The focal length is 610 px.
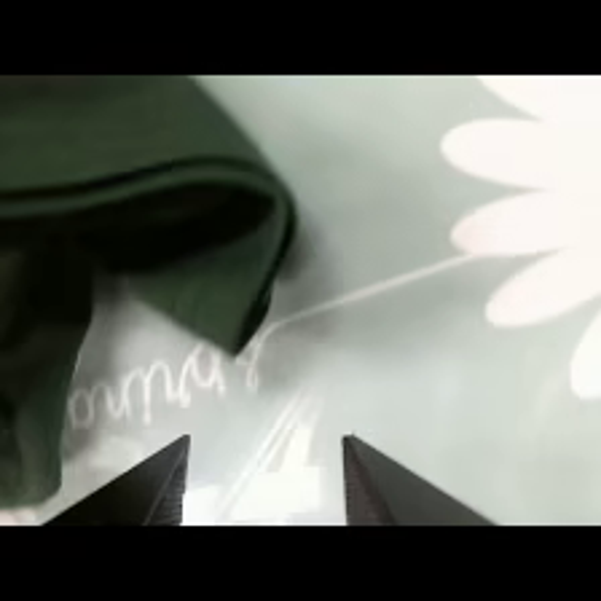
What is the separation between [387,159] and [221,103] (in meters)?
0.05

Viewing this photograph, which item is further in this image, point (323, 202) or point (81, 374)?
point (81, 374)

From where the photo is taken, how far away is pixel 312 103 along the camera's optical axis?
16.5cm

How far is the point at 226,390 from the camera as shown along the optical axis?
0.22 meters

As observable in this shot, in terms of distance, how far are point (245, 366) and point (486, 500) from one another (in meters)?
0.09

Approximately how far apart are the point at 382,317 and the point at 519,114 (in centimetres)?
6.6

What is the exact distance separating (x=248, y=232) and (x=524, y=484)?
0.12 metres

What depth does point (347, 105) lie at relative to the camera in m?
0.16

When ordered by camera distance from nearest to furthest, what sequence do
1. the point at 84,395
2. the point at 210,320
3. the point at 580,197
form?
the point at 580,197
the point at 210,320
the point at 84,395

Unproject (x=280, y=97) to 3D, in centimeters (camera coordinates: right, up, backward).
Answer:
(0.5, 6.5, -16.8)

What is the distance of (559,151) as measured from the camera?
0.15 m

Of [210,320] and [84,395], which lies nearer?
[210,320]

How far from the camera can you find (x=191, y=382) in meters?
0.23

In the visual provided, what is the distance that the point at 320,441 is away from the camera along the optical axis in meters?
0.22

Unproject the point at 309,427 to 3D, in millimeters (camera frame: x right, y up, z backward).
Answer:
(17, -33, -215)

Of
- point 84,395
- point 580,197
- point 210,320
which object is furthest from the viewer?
point 84,395

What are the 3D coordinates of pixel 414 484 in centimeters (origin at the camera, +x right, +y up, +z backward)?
(3.8, -3.8, -15.4)

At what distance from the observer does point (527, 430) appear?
0.602 ft

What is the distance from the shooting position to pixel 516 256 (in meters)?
0.16

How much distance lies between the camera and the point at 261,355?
0.21m

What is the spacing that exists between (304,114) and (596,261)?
8.5 centimetres

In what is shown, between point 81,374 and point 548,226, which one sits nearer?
point 548,226

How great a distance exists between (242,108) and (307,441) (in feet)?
0.37
